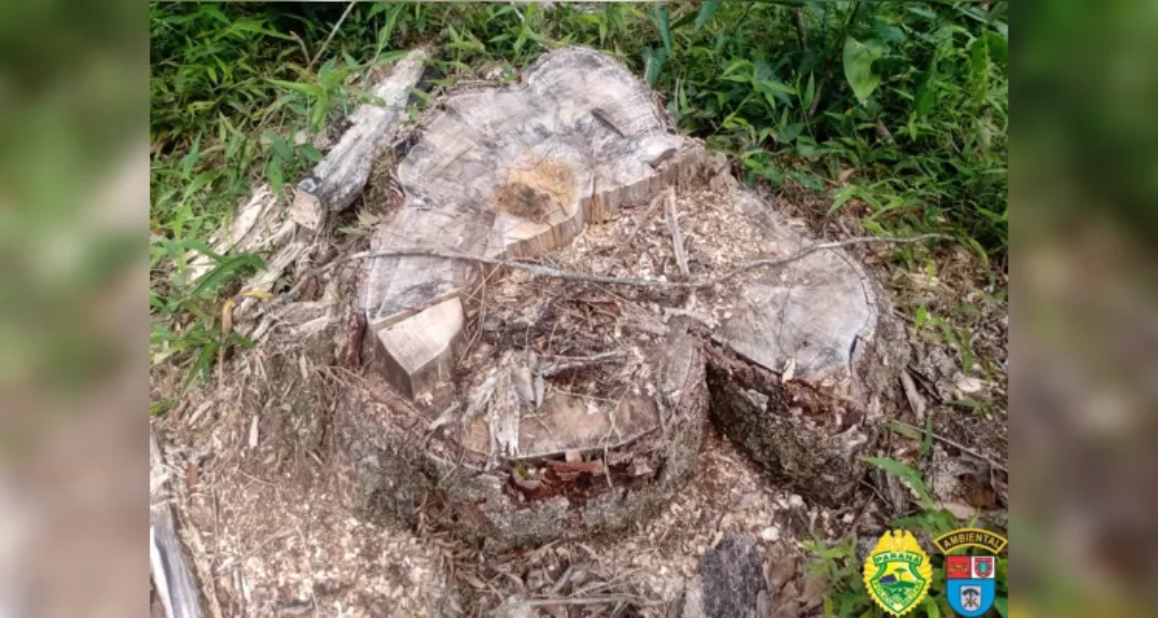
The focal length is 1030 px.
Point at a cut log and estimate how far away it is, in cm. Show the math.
Position in the image: (583, 349)
Edges: (361, 294), (889, 354)
Size in pixels = √((889 - 361)² + (354 - 294)²) = 531 px
Real size ≈ 88.0 cm
Distance = focal length × real size / size in pixels = 1030 × 88.0 / 531 = 170.7 cm
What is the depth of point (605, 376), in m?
1.651
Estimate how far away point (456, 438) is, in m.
1.613
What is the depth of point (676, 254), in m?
1.790
